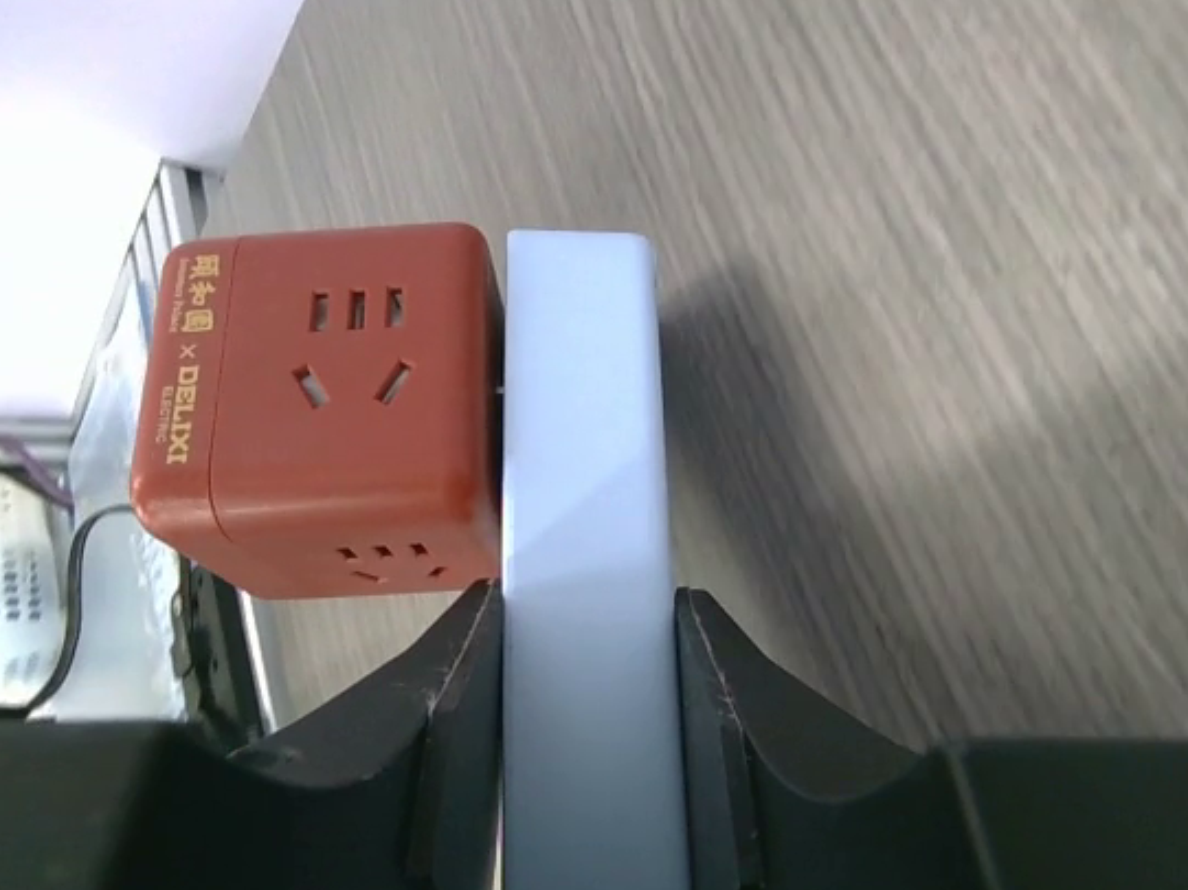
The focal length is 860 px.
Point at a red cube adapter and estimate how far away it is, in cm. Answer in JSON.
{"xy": [315, 455], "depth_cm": 13.4}
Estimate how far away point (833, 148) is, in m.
0.15
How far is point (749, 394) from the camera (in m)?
0.17
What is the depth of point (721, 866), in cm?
8.4
